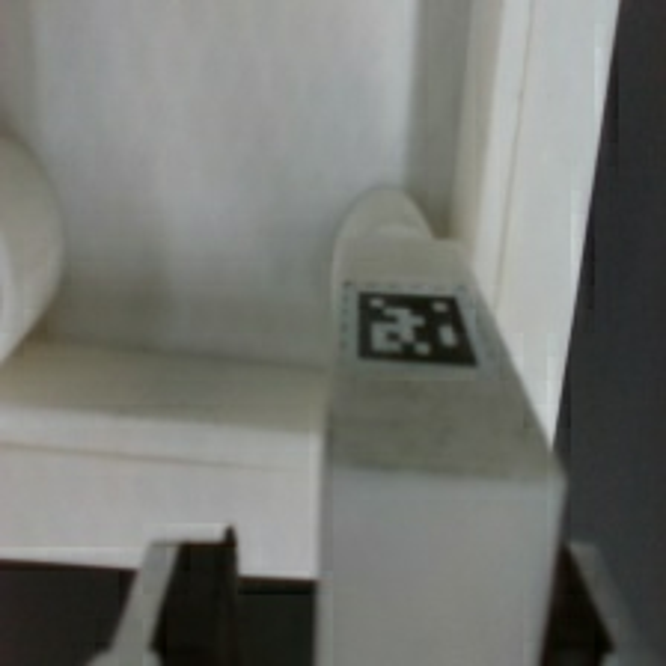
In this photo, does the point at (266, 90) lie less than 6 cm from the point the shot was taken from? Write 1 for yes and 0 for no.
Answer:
0
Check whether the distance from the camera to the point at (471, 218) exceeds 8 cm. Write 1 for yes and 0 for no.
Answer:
1
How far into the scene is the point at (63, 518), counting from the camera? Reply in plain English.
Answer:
The point at (63, 518) sits about 13.3 cm away.
